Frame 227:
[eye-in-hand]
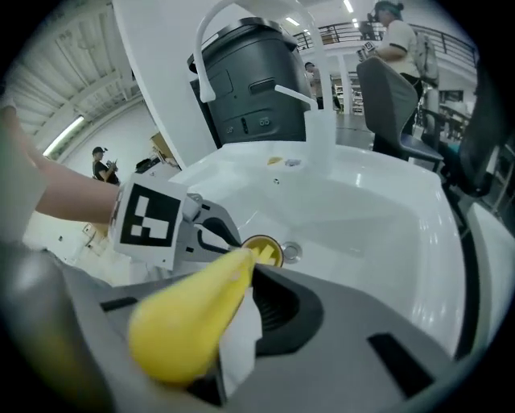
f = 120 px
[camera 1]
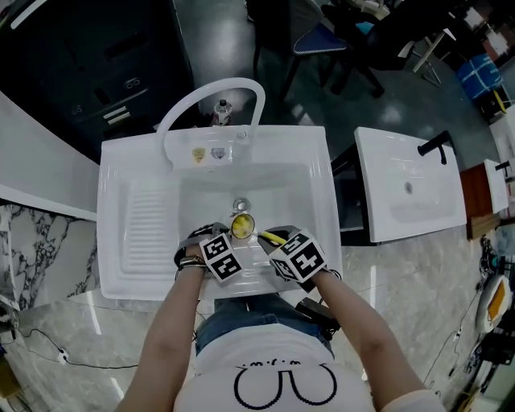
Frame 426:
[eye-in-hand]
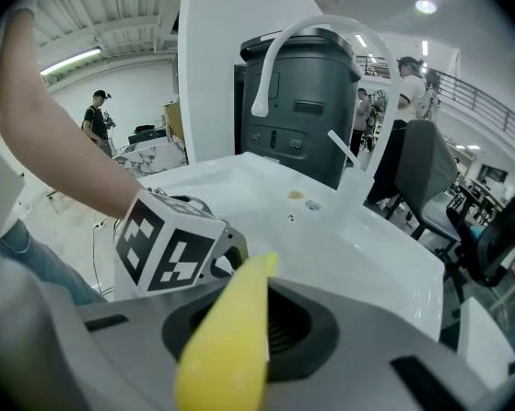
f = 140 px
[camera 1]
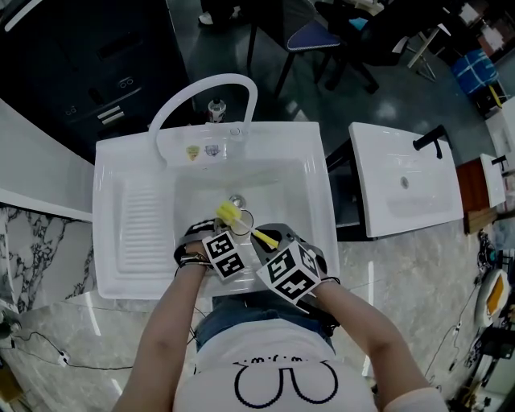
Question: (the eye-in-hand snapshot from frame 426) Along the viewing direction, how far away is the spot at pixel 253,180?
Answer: 422 millimeters

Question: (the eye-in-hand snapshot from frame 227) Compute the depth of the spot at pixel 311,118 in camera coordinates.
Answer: 163 millimeters

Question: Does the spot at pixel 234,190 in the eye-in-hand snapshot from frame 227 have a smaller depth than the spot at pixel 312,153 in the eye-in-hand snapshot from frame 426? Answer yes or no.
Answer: yes

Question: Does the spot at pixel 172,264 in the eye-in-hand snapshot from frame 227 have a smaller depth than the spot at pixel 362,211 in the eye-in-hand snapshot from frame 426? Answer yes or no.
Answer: yes

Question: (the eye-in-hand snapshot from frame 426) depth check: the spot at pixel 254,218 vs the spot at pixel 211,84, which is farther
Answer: the spot at pixel 211,84

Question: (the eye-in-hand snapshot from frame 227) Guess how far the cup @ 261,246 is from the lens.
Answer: 209 millimeters

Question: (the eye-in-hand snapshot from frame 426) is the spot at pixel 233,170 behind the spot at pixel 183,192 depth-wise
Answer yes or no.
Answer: yes

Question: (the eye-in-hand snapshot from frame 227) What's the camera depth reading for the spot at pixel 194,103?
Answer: 544 millimeters

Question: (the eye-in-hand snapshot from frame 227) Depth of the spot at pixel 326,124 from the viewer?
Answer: 157 millimeters

